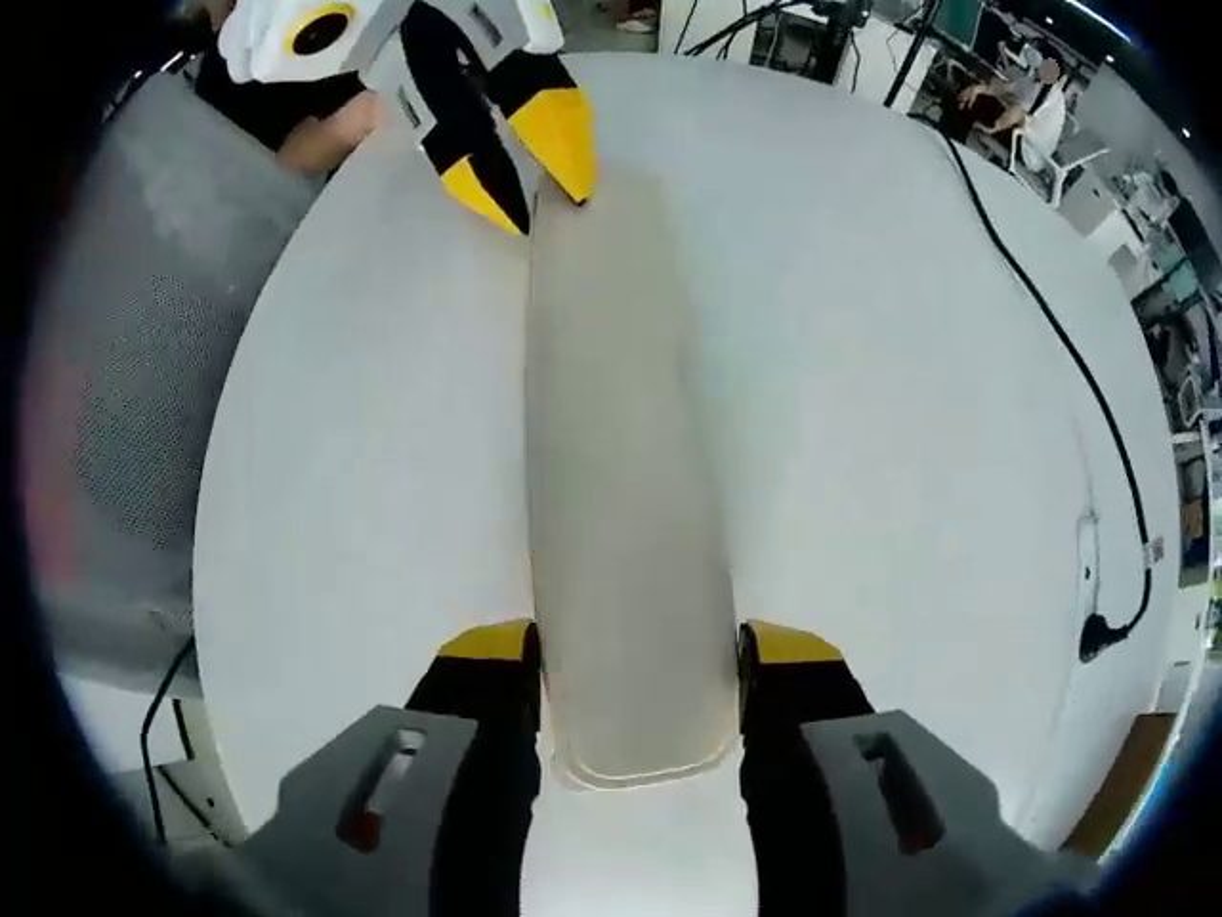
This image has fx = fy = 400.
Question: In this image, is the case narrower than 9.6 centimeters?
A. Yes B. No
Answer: A. Yes

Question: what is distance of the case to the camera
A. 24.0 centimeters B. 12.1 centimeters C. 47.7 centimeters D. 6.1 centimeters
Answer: B. 12.1 centimeters

